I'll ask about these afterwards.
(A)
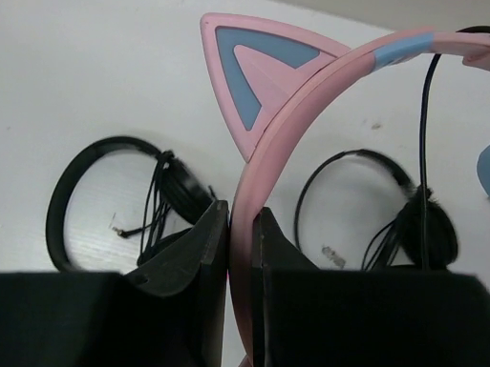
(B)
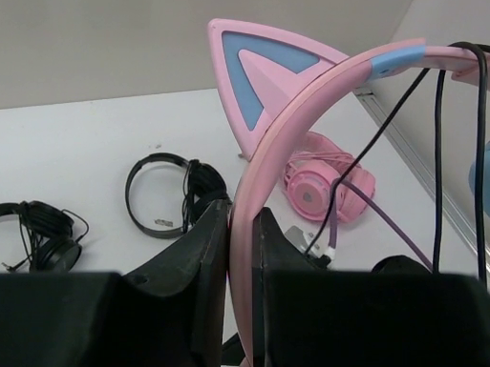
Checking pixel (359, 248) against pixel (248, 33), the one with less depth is pixel (248, 33).
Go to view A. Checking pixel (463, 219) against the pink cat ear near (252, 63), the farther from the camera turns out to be pixel (463, 219).
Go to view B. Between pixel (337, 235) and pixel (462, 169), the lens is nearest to pixel (337, 235).
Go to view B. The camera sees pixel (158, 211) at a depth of 64 cm.
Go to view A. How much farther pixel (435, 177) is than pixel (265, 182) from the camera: 31 cm.
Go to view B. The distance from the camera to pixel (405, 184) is 80 cm.
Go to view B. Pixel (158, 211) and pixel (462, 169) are 66 cm apart.
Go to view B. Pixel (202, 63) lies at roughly 78 cm from the camera.
